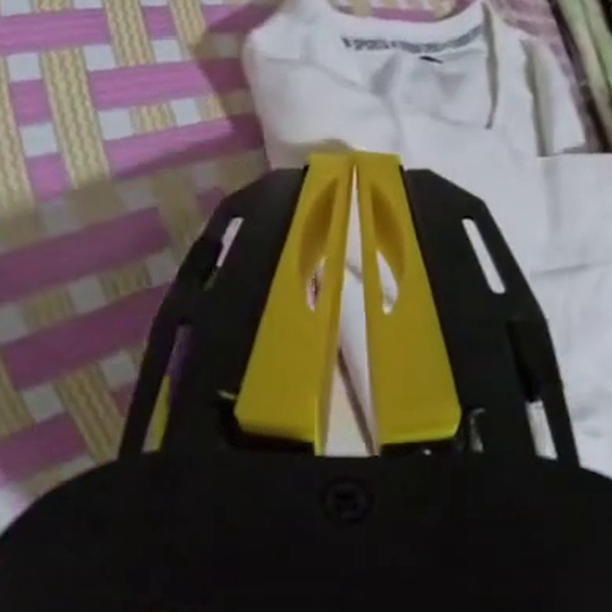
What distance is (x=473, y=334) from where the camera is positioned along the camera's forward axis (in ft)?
0.256

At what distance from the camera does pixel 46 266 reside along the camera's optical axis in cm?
11.6

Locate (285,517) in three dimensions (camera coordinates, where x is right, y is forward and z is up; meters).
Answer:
(-0.003, 0.057, -0.028)

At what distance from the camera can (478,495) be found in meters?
0.055

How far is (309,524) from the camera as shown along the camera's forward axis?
5.6 centimetres

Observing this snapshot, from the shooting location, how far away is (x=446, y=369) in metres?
0.075

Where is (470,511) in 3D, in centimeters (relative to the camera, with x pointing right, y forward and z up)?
(2.0, 5.4, -2.8)

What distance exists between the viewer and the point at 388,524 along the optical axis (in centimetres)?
5.5

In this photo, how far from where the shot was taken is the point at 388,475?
0.192ft

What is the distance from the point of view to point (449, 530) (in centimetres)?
5.3

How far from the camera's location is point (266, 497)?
0.058 metres
